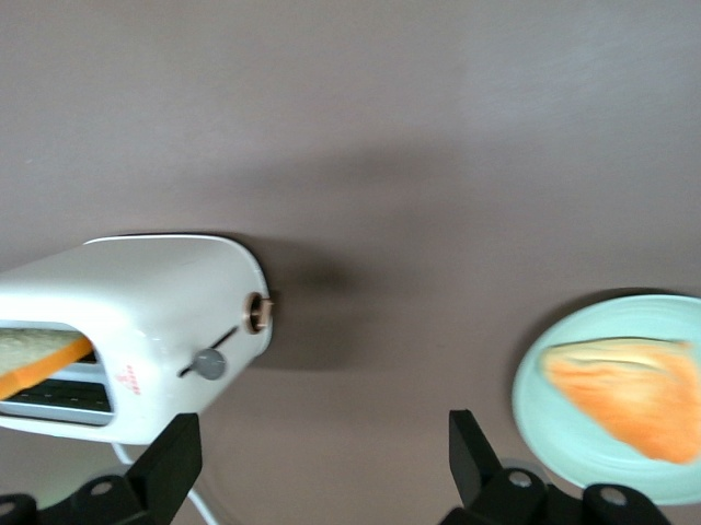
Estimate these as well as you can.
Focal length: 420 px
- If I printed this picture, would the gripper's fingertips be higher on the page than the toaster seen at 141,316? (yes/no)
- no
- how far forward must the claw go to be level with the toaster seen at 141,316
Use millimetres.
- about 124 millimetres
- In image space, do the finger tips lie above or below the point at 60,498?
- above
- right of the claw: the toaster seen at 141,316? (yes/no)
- no
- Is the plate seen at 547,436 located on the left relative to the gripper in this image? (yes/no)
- no
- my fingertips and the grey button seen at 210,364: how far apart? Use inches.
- about 7 inches
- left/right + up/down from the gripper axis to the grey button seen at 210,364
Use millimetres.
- 93 millimetres left; 37 millimetres down
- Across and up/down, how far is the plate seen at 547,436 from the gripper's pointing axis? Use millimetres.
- 186 millimetres right; 137 millimetres down
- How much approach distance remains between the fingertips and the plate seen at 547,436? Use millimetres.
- about 218 millimetres
